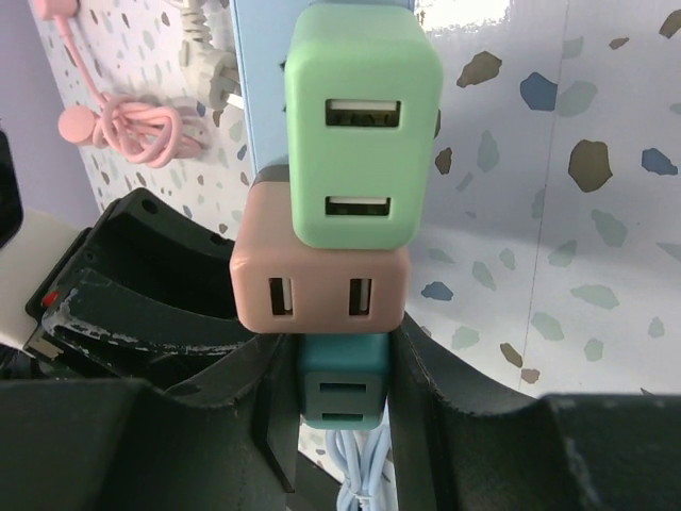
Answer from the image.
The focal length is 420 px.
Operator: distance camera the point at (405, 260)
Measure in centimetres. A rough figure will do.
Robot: 9 centimetres.
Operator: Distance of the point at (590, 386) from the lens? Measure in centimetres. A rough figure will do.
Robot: 18 centimetres.
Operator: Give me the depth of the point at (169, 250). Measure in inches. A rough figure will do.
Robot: 7 inches.
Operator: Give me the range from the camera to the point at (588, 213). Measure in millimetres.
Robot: 158 millimetres.
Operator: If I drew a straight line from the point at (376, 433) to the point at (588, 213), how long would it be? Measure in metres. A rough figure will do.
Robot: 0.22 metres.
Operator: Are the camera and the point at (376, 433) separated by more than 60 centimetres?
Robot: Nope.
